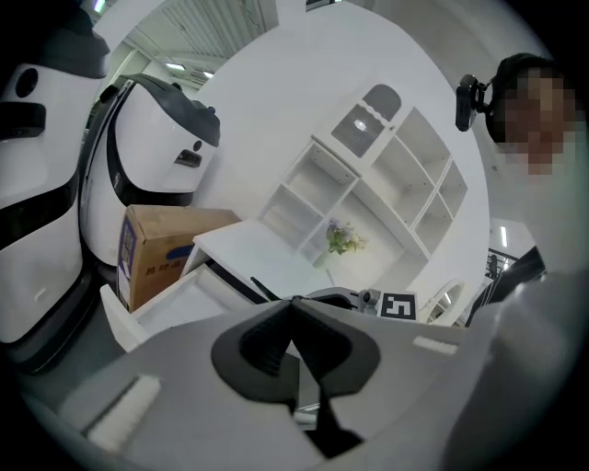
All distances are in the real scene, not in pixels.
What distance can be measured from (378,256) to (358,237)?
1.139ft

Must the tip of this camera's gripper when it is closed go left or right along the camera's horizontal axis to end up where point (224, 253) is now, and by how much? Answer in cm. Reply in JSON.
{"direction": "left", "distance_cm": 18.4}

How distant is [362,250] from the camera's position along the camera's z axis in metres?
0.905

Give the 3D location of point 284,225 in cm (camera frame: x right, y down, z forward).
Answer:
(-4.4, -4.7, 89.3)

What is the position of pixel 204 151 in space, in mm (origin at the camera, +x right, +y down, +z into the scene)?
(-430, -406, 564)

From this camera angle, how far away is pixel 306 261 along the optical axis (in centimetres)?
76.2

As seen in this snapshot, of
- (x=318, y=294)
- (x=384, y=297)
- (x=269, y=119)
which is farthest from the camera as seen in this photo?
(x=269, y=119)

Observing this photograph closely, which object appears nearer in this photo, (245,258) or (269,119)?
(245,258)

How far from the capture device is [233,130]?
31.31 inches

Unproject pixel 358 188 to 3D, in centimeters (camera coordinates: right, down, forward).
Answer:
(36.7, -24.8, 70.0)

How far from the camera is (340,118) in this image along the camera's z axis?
526 mm

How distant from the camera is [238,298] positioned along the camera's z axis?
0.407 metres

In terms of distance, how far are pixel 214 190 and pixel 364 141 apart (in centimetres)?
95.1

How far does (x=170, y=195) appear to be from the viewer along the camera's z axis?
0.535 meters

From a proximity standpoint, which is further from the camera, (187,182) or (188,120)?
(187,182)

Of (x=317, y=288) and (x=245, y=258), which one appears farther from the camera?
(x=317, y=288)

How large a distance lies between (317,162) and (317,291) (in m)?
0.737

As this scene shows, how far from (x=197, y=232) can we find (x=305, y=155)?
1.857 ft

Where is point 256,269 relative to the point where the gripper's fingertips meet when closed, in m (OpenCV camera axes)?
(-0.109, 0.052, 0.271)

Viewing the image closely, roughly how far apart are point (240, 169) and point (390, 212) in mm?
934

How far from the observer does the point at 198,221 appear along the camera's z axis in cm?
49.3

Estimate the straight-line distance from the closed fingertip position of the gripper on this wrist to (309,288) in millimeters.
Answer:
433

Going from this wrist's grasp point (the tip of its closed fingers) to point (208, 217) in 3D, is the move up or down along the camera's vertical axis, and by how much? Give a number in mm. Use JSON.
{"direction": "up", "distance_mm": 124}

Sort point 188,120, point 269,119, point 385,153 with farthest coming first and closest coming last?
point 269,119, point 385,153, point 188,120

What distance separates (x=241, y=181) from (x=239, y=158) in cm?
16.0

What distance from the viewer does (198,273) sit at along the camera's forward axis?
0.372 m

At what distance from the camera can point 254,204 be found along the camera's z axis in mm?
883
